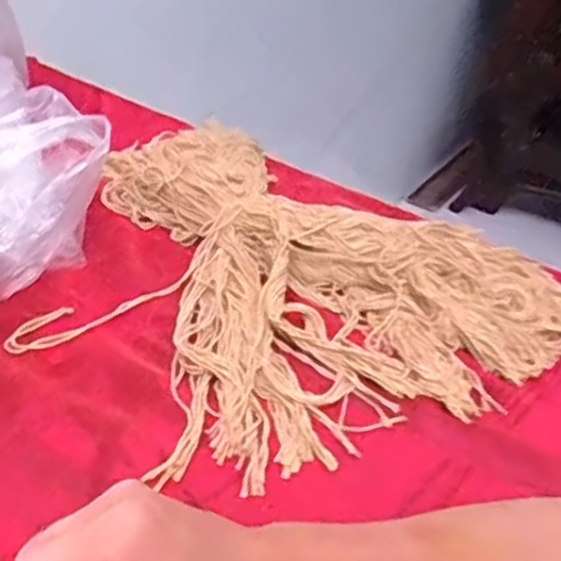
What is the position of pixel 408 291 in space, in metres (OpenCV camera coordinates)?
(0.092, 0.008, 0.539)

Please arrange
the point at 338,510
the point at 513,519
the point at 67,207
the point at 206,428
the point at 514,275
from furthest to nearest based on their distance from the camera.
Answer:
1. the point at 514,275
2. the point at 67,207
3. the point at 206,428
4. the point at 338,510
5. the point at 513,519

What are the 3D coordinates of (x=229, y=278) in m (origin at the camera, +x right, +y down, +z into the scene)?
(-0.038, -0.001, 0.554)

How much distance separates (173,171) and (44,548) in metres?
0.38

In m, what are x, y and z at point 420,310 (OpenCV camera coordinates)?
(0.100, 0.021, 0.535)

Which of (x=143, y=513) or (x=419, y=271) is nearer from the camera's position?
(x=143, y=513)

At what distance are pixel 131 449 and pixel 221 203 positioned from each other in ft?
0.76

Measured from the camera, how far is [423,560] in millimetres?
335

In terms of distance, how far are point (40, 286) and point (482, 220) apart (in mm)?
1953

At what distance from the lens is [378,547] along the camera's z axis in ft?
1.11

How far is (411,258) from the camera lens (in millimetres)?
545

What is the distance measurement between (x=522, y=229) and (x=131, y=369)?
2.00 meters

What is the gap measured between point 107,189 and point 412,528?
40.4 cm

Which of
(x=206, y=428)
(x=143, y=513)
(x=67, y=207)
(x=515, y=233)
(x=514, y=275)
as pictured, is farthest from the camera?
(x=515, y=233)

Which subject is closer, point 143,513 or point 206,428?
point 143,513

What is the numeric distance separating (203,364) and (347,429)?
10.0cm

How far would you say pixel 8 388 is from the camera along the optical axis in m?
0.45

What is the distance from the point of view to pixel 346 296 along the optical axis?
0.56 metres

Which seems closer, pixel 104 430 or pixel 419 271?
pixel 104 430

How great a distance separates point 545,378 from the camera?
0.51 metres

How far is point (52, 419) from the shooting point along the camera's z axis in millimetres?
438

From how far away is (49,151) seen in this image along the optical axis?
1.760 ft

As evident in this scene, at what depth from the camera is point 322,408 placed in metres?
0.47
